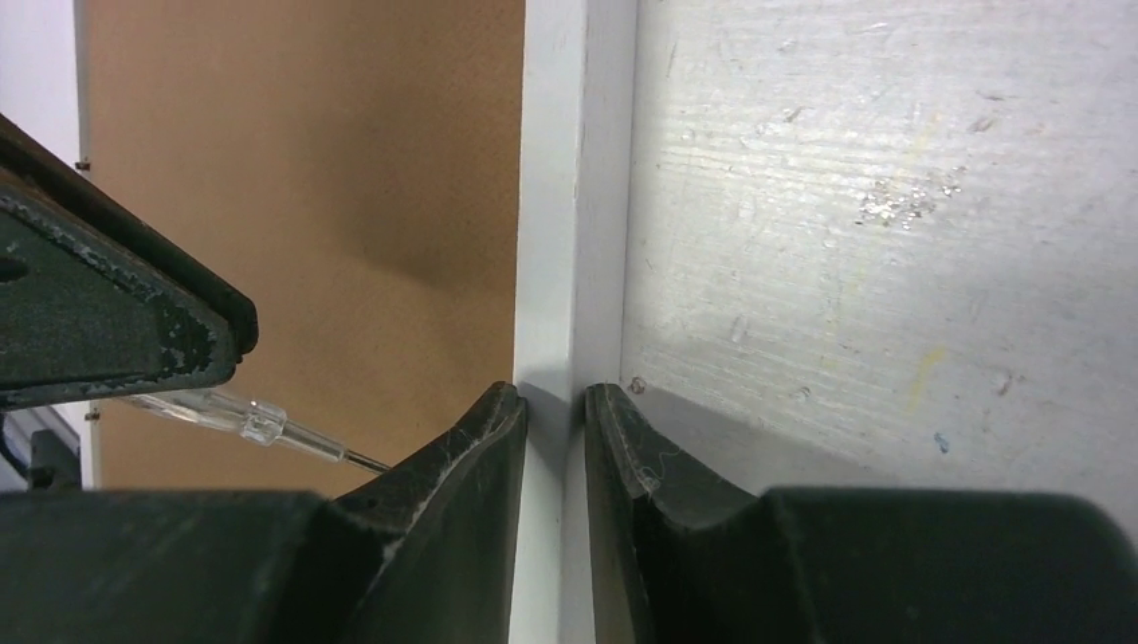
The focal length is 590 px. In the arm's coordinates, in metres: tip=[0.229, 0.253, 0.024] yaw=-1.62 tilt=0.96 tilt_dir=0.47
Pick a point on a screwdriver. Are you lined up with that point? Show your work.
Screwdriver: pixel (211, 408)
Where the gripper would land, going straight down: (552, 392)
Gap right in the image ≈ -0.055 m
Gap up in the image ≈ -0.001 m
Image right, in the arm's axes = (cos(yaw), sin(yaw)) = (cos(-1.62), sin(-1.62)) = (-0.049, -0.999)
Image up, in the arm's axes = (-sin(yaw), cos(yaw)) = (0.999, -0.049)
Move = gap right × image right + gap up × image up = -0.055 × (-0.049, -0.999) + (-0.001) × (0.999, -0.049) = (0.002, 0.055) m
Goal = tip + move = (0.229, 0.253) + (0.002, 0.055) = (0.231, 0.308) m
Distance to move = √(0.002² + 0.055²) = 0.055 m
Lined up (within 0.02 m)? 0.055 ≥ 0.02, so no
